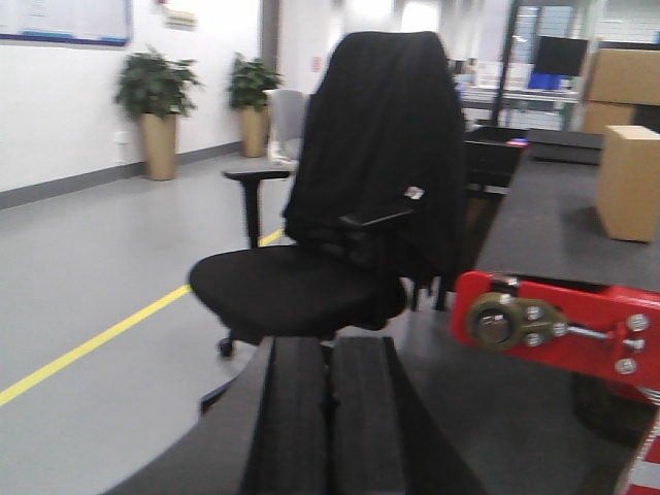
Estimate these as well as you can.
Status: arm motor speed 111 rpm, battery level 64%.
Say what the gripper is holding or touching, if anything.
The gripper doesn't appear to be holding anything.
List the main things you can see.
I can see a black office chair with dark fabric draped over it, potted plants, a dark table, a cardboard box, a red metal part and a yellow floor line.
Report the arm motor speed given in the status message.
111 rpm
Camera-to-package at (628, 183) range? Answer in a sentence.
It's about 2.6 feet away.
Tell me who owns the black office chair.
I can't tell who owns the chair from a photo.
